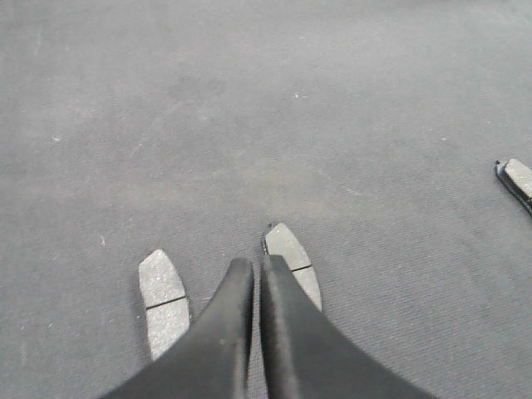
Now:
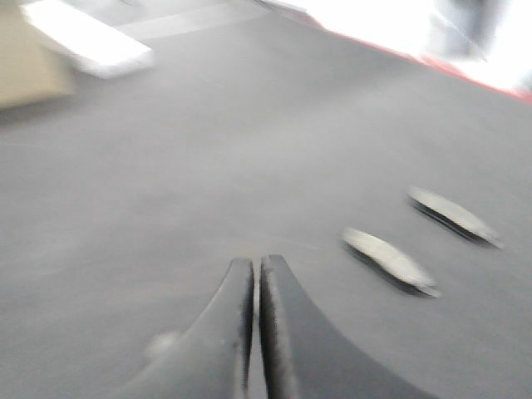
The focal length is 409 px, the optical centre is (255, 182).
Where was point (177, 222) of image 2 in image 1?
[210, 119]
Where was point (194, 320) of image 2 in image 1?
[198, 243]
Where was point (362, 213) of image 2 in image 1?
[430, 168]
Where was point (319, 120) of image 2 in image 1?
[417, 27]
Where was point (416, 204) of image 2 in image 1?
[504, 177]
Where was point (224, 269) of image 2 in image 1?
[247, 193]
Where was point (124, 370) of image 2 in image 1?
[111, 277]
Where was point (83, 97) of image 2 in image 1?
out of view
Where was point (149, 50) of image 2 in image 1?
out of view
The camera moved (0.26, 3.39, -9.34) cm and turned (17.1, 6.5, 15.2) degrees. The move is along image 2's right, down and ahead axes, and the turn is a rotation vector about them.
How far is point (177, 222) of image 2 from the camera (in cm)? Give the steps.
Same point in image 1: (210, 119)
Lens distortion: small
Without the rotation = (210, 119) rotated by (-17.1, -6.5, -15.2) degrees = (163, 261)
Parallax in y = 261 − 222 = 39 px
Pixels from centre = 261 − 182 = 79 px
Depth = (focal length × move down − pixels from centre × move ahead) / parallax = (409 × 3.39 − 79 × (-9.34)) / 39 = (1386.51 − (-737.86)) / 39 = 2124.37 / 39 = 54.5 cm
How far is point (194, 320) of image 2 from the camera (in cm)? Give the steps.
Same point in image 1: (198, 243)
Lens distortion: small
Without the rotation = (198, 243) rotated by (-17.1, -6.5, -15.2) degrees = (179, 401)
Parallax in y = 401 − 320 = 81 px
Pixels from centre = 401 − 182 = 219 px
Depth = (focal length × move down − pixels from centre × move ahead) / parallax = (409 × 3.39 − 219 × (-9.34)) / 81 = (1386.51 − (-2045.46)) / 81 = 3431.97 / 81 = 42.4 cm
